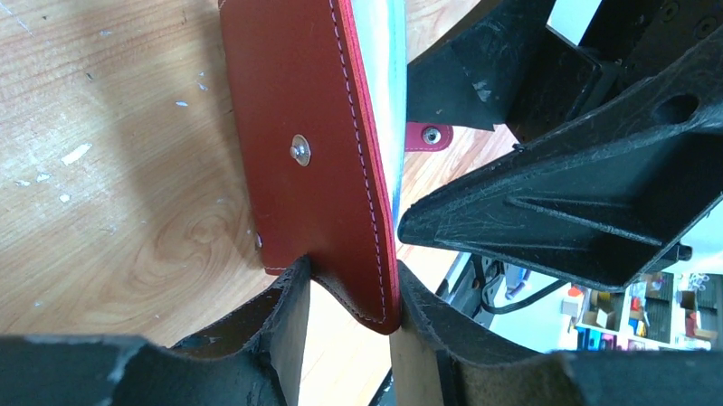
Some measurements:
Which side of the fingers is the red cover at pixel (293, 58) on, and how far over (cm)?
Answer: Left 1.6 centimetres.
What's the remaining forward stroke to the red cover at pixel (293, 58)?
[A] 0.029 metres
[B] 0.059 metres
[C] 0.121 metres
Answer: A
